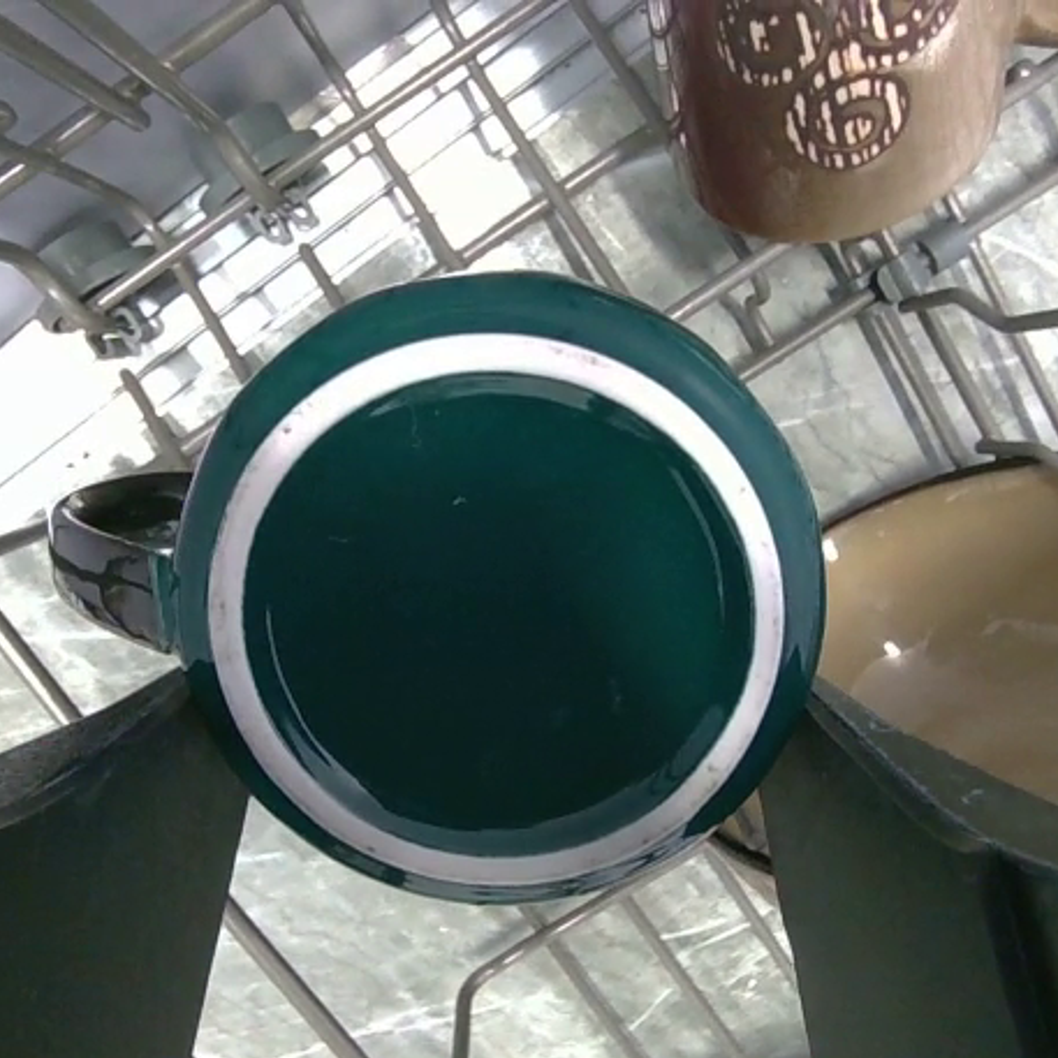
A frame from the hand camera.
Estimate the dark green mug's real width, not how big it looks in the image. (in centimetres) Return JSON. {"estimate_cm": 8.3}
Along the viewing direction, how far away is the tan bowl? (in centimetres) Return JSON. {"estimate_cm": 24.3}
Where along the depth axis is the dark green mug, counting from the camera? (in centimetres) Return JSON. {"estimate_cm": 11.8}
